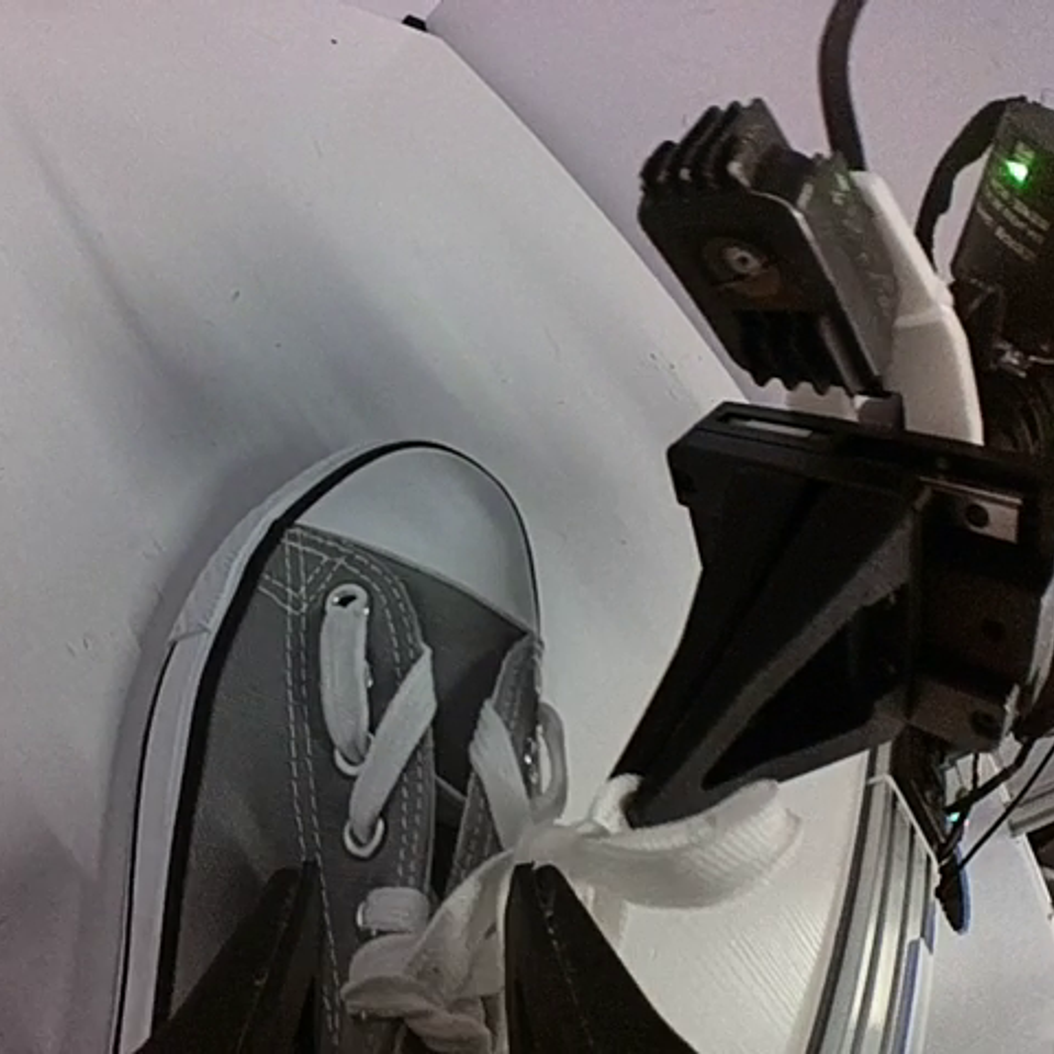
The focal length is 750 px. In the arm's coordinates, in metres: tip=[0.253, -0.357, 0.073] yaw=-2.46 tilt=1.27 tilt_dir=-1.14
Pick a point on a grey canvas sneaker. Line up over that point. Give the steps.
Grey canvas sneaker: at (348, 712)
Spot straight below the gripper: (217, 938)
Offset right in the image ~ 0.010 m
Offset up in the image ~ 0.047 m
Image right, in the arm's axes = (cos(yaw), sin(yaw)) = (cos(-2.46), sin(-2.46)) = (-0.777, -0.630)
Image up, in the arm's axes = (-sin(yaw), cos(yaw)) = (0.630, -0.777)
Move = offset right * image right + offset up * image up = 0.010 * (-0.777, -0.630) + 0.047 * (0.630, -0.777) = (0.022, -0.043) m
Goal = tip + move = (0.253, -0.357) + (0.022, -0.043) = (0.275, -0.400) m
Distance to move = sqrt(0.022**2 + (-0.043)**2) = 0.048 m
Lined up before the move (within 0.02 m)? 0.048 >= 0.02, so no
